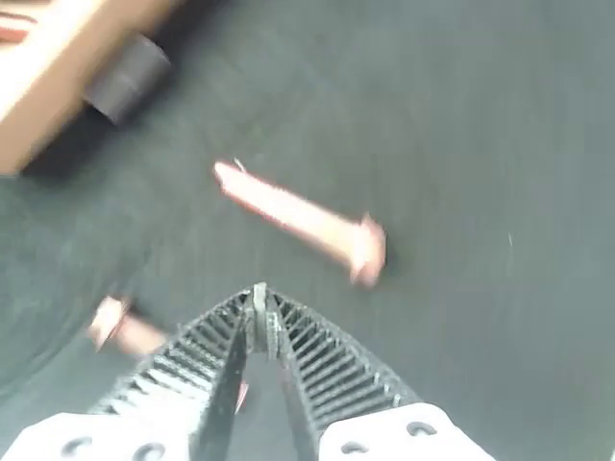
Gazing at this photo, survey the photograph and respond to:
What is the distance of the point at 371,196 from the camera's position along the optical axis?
0.591ft

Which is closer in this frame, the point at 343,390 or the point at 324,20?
the point at 343,390

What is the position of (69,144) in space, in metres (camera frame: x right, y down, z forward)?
(-0.096, -0.033, 0.183)

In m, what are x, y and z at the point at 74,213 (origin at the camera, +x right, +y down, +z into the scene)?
(-0.097, -0.005, 0.190)

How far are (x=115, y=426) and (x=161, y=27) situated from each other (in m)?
0.15

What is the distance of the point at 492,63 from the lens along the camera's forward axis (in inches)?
6.56

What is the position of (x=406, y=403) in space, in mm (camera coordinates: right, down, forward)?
(21, 34, 84)

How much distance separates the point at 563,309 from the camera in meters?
0.19

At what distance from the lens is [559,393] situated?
0.20 meters

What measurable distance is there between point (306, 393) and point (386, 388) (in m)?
0.02

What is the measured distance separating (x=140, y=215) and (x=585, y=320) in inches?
7.70

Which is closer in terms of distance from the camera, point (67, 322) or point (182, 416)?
point (182, 416)

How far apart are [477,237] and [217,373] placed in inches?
5.13

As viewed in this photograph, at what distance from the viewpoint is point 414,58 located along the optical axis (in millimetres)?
168

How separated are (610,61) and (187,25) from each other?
161 millimetres

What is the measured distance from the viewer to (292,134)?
176 mm

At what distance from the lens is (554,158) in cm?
17.3

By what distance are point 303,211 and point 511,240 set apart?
87 millimetres

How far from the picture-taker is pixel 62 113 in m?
0.18

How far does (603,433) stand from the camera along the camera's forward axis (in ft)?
0.66

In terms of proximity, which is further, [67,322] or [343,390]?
[67,322]
